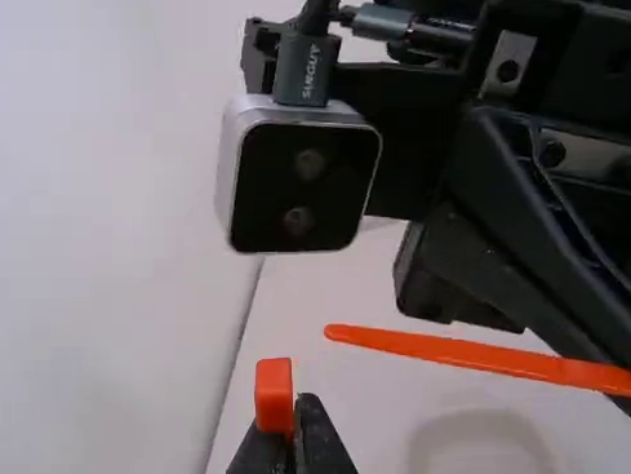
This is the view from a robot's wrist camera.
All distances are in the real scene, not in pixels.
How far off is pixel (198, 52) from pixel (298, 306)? 48.6 cm
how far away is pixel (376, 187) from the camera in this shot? 16.4 cm
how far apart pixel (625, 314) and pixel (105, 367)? 54.3 cm
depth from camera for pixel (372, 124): 14.1 cm
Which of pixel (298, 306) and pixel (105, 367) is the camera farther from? pixel (298, 306)
